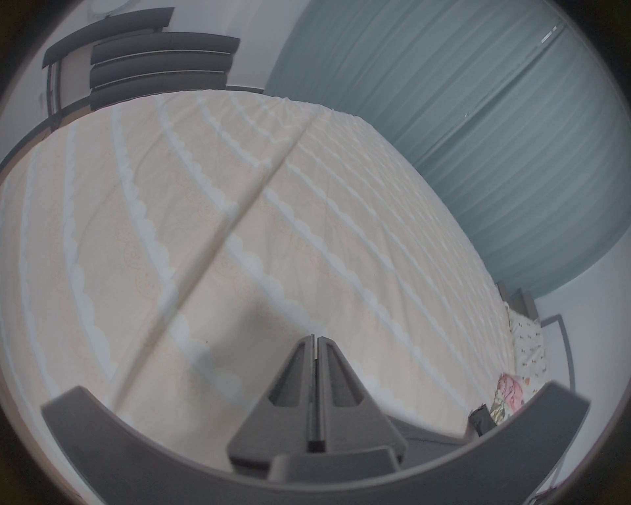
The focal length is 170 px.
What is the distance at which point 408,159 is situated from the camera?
41.86 inches

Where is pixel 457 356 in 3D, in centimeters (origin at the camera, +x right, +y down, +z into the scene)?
(27.6, 20.0, 23.6)

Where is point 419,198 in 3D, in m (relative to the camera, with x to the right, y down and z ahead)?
(0.379, -0.196, 0.540)

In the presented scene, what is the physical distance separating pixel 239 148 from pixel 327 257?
20.1cm

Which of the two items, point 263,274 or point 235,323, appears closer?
point 235,323

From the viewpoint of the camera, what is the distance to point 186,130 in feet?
0.59

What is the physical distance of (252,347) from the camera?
0.371 ft

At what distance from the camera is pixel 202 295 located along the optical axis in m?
0.11

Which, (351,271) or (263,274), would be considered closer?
(263,274)

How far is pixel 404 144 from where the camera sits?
1.02m

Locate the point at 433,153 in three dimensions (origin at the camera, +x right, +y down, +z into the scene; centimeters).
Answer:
(83.0, -68.8, 93.7)

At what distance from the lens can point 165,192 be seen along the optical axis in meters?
0.13

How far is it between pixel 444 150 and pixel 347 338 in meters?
1.37

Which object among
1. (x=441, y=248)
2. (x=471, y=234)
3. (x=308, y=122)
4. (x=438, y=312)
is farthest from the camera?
(x=471, y=234)

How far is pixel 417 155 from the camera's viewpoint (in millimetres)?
1008

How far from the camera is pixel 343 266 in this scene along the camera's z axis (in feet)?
0.65

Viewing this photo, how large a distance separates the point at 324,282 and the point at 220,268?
9.9 centimetres

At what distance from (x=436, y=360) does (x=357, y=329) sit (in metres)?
0.18

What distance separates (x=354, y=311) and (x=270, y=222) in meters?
0.13

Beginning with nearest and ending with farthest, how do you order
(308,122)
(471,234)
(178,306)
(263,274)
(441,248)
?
1. (178,306)
2. (263,274)
3. (308,122)
4. (441,248)
5. (471,234)

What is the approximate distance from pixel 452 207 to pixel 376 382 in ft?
4.53

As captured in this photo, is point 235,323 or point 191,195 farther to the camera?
point 191,195

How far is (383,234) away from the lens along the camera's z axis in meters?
0.28
